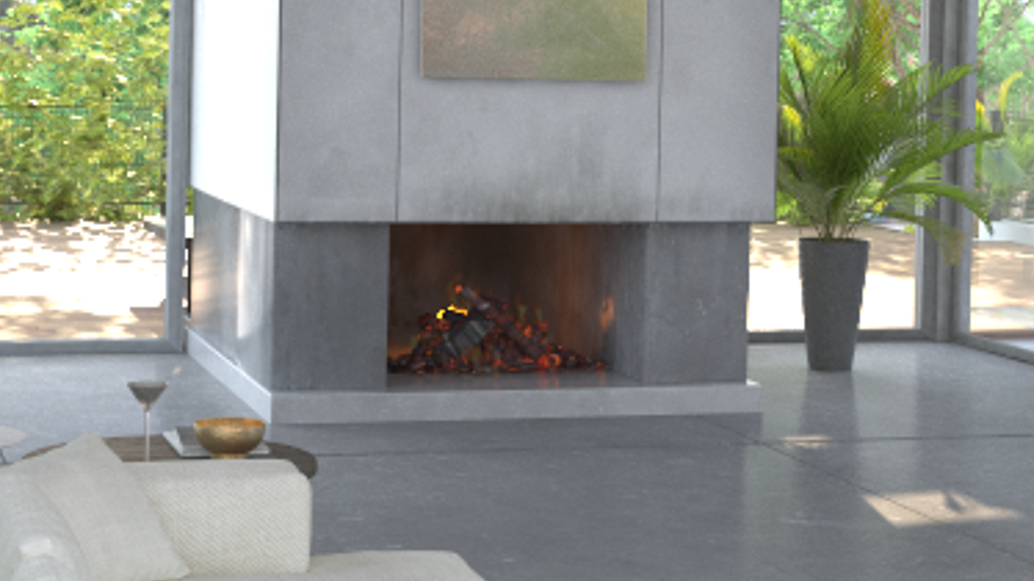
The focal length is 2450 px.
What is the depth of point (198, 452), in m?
6.241
